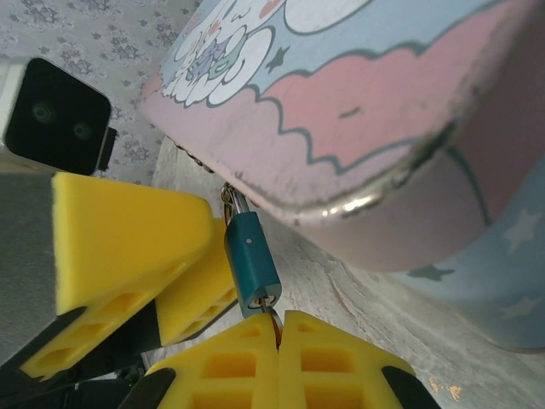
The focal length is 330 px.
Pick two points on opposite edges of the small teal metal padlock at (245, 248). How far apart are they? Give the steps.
True size ≈ 1.3 cm
Edge pixels: (226, 253), (267, 243)
Apparent size = √((267 − 226)² + (253 − 243)²) = 42 px
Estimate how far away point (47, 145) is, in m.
0.137
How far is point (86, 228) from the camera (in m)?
0.077
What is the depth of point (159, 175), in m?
0.552
